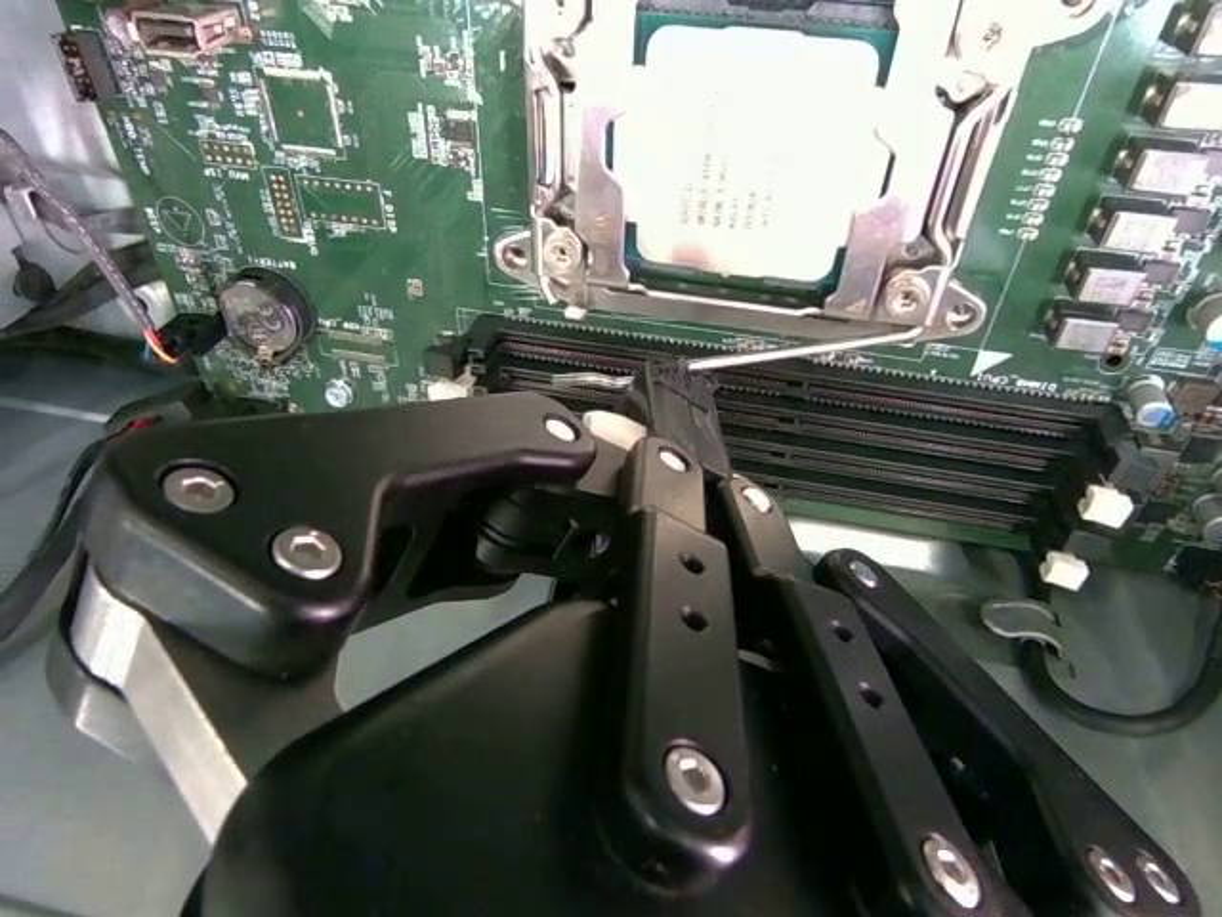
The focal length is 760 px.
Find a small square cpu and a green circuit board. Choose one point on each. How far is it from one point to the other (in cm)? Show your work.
Small square cpu: at (755, 163), depth ≈ 13.5 cm
Green circuit board: at (365, 115), depth ≈ 15.3 cm
Difference across the image ≈ 7.8 cm
Depth difference = 15.3 - 13.5 = 1.8 cm
Total distance = √(difference across the image² + depth difference²) = √(7.8² + 1.8²) = 8.0 cm
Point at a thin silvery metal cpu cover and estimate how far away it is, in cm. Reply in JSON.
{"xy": [581, 182], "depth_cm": 14.5}
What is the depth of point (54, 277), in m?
0.225
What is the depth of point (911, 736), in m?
0.080
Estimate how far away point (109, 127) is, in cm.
16.8
